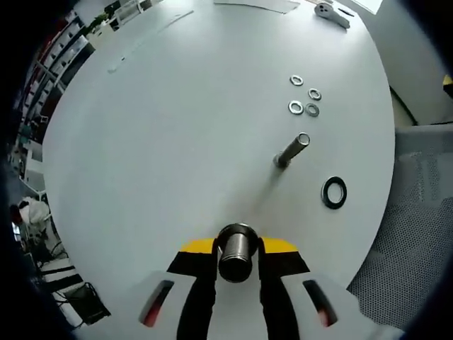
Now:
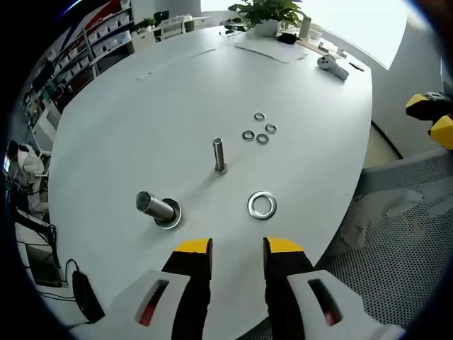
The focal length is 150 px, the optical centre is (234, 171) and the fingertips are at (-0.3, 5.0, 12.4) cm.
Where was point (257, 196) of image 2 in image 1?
[329, 183]
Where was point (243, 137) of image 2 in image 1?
[290, 112]
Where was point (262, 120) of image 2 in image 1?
[301, 85]
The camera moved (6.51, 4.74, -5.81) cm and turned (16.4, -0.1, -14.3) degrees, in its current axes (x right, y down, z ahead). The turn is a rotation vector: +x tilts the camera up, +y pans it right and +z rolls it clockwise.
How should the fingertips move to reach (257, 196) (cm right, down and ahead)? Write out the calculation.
Same point in image 1: (329, 183)
Lens distortion: too large to triangulate
Estimated depth ≈ 18.9 cm
Right of the camera = (x - centre x) * depth / focal length = (257 - 234) * 18.9 / 150 = 2.9 cm
Down from the camera = (y - centre y) * depth / focal length = (196 - 171) * 18.9 / 150 = 3.1 cm
Offset = (right, down, depth) - fingertips = (2.9, 3.1, 18.9) - (-0.3, 5.0, 12.4) = (3.2, -1.9, 6.5) cm
Between the fingers? no
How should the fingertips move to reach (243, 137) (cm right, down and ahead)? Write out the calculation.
Same point in image 1: (290, 112)
Lens distortion: too large to triangulate
Estimated depth ≈ 23.1 cm
Right of the camera = (x - centre x) * depth / focal length = (243 - 234) * 23.1 / 150 = 1.4 cm
Down from the camera = (y - centre y) * depth / focal length = (137 - 171) * 23.1 / 150 = -5.2 cm
Offset = (right, down, depth) - fingertips = (1.4, -5.2, 23.1) - (-0.3, 5.0, 12.4) = (1.7, -10.2, 10.7) cm
Between the fingers? no
